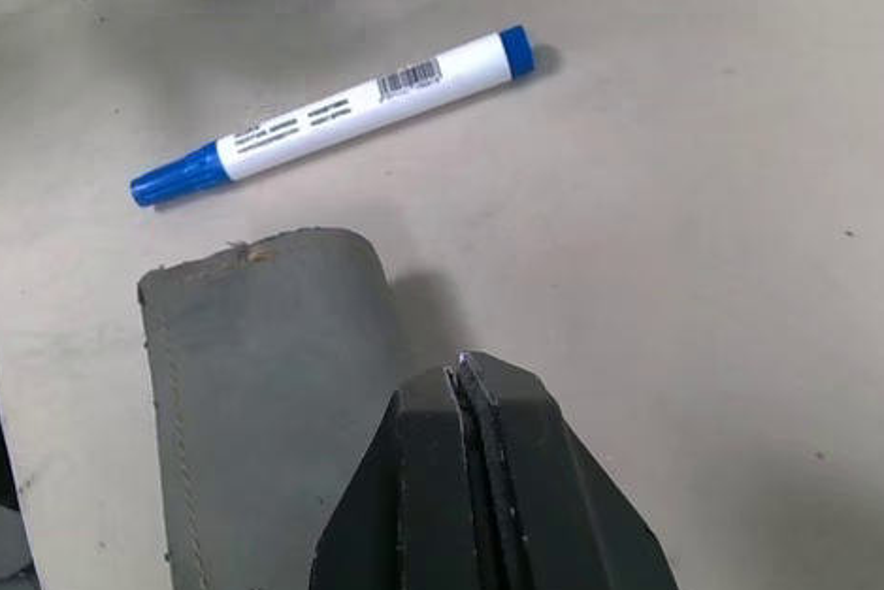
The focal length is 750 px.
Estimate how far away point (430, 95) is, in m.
0.21
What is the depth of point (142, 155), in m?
0.25
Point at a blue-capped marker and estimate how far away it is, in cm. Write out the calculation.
Position in the image: (485, 63)
Endpoints: (133, 195), (530, 46)
Apparent size = sqrt((530 - 133)^2 + (195 - 46)^2) = 424 px
True size ≈ 12.3 cm
Distance from the camera = focal length * true size / apparent size = 750 * 12.3 / 424 = 21.8 cm
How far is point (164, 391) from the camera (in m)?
0.16
